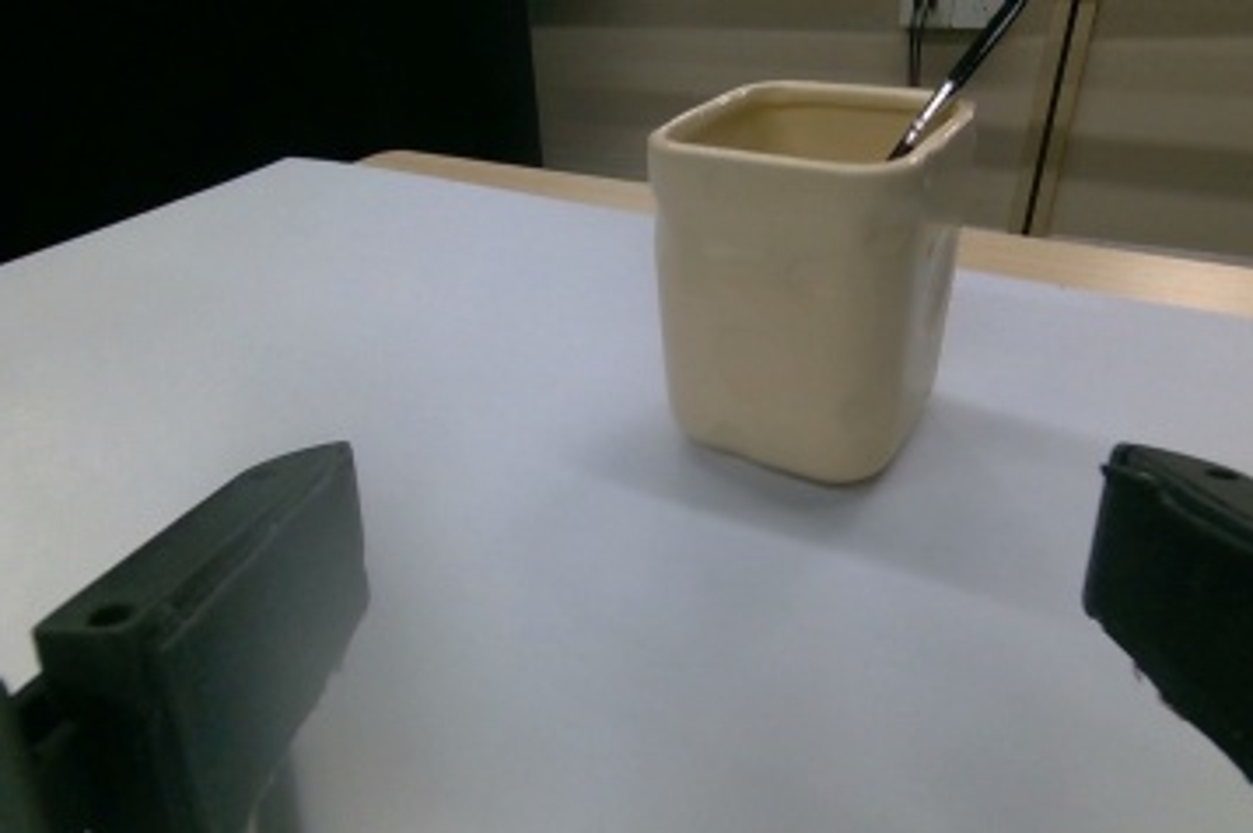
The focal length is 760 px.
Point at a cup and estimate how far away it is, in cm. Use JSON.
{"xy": [806, 274], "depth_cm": 20.8}
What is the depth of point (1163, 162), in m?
1.25
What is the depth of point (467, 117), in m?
1.30
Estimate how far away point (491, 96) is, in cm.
132.7
